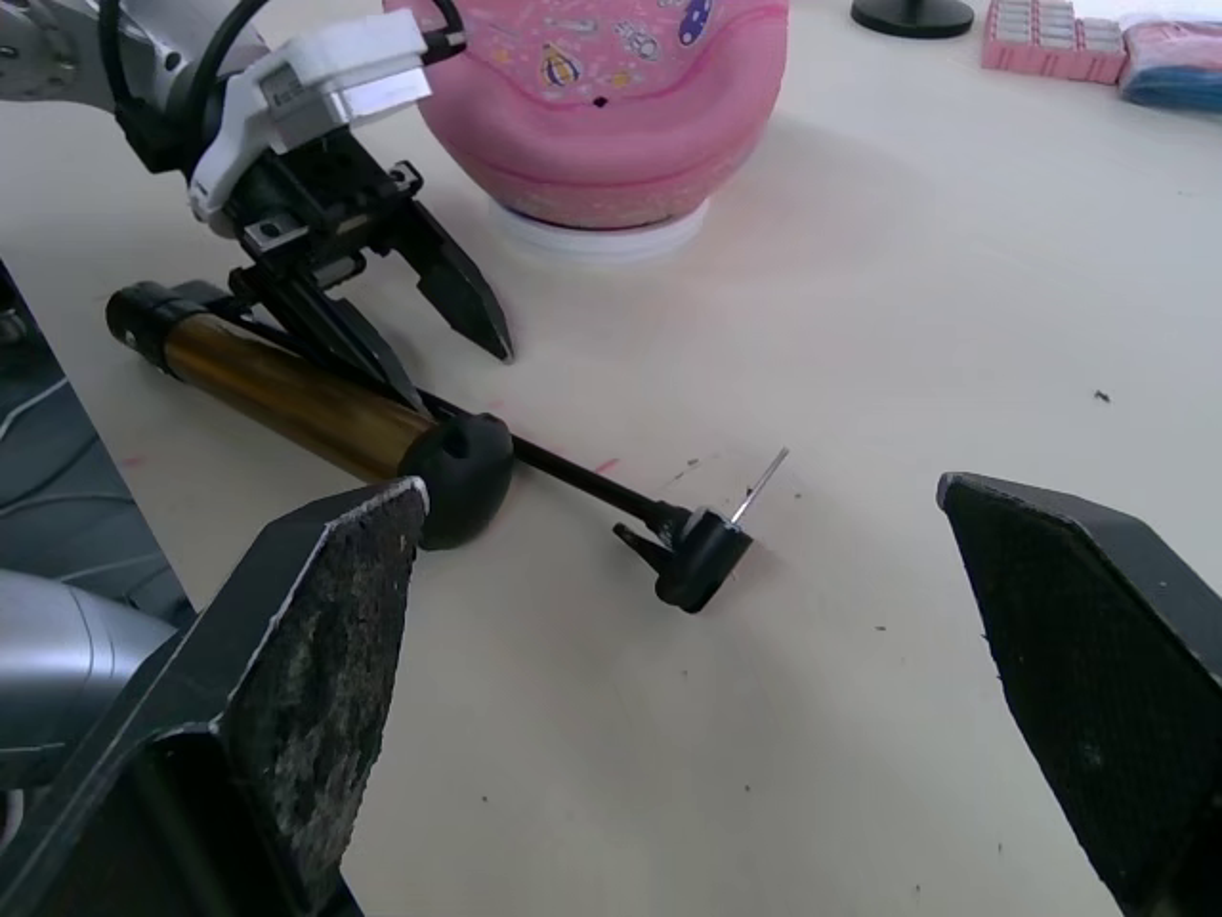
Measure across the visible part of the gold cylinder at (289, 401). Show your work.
Actual size ≈ 2.6 cm
Edge pixels: (275, 431), (308, 364)
Apparent size = √((308 − 275)² + (431 − 364)²) = 75 px
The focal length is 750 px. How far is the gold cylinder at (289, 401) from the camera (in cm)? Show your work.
Distance = focal length × actual size ÷ apparent size = 750 × 2.6 ÷ 75 = 26.0 cm
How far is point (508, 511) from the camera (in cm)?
24.9
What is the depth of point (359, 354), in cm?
26.0
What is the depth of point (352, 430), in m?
0.24
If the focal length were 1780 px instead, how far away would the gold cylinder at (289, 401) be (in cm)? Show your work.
Distance = focal length × actual size ÷ apparent size = 1780 × 2.6 ÷ 75 = 61.7 cm
